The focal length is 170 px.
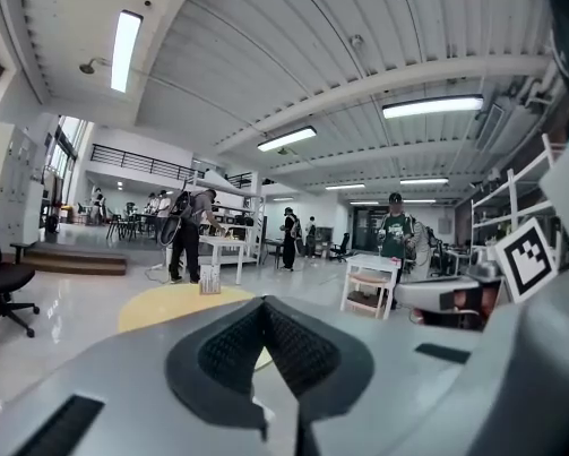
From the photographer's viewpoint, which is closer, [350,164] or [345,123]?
[345,123]

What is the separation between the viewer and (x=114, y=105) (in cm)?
173.7

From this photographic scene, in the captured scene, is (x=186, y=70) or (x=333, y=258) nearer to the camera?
(x=186, y=70)

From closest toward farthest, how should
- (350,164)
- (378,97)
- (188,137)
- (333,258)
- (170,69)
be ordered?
1. (170,69)
2. (378,97)
3. (188,137)
4. (350,164)
5. (333,258)

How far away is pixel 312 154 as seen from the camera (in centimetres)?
398.7

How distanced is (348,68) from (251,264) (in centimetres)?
448.1

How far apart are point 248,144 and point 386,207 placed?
4.548 meters

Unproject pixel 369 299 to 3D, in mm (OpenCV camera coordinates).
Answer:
(912, 760, 1716)

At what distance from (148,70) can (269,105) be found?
176.7 centimetres

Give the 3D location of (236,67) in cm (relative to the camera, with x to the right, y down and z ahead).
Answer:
(-50.8, -193.9, 150.1)

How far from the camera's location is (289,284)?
3340mm

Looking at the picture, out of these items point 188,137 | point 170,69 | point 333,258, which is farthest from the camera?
point 333,258

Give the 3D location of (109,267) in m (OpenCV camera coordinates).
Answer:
(-2.804, 0.723, 1.908)

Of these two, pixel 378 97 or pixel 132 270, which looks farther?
pixel 132 270

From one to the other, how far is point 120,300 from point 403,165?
616.7cm

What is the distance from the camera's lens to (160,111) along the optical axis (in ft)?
7.115

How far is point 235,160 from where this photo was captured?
165.17 inches

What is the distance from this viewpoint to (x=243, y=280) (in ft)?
10.434

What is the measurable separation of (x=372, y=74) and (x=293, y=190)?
408.7 centimetres

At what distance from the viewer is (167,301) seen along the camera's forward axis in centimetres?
56.7

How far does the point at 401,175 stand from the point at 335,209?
2269 millimetres

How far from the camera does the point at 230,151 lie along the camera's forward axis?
13.106ft

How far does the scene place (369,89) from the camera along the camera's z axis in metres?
1.605
